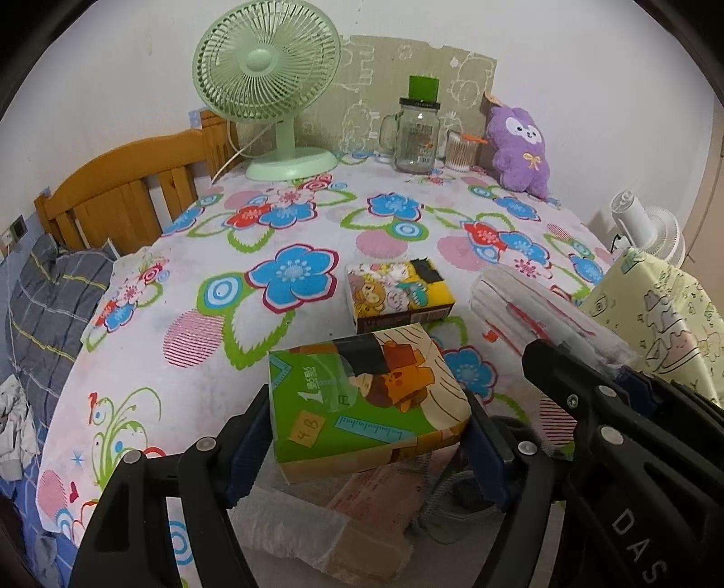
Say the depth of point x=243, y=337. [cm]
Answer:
19.3 cm
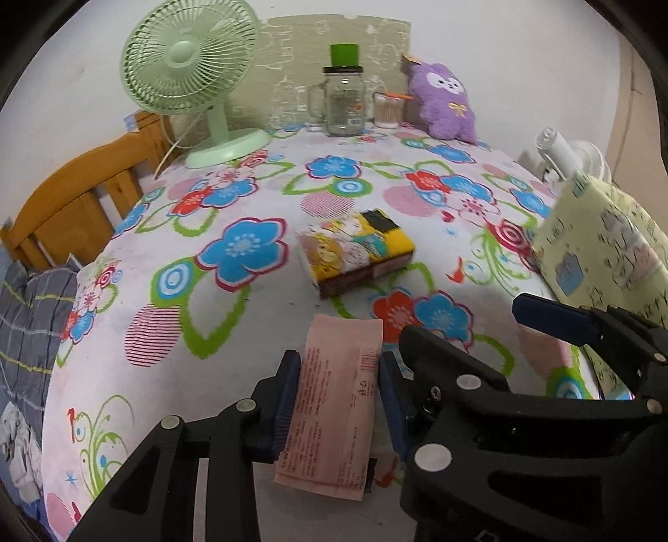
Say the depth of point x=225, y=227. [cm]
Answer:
23.2 cm
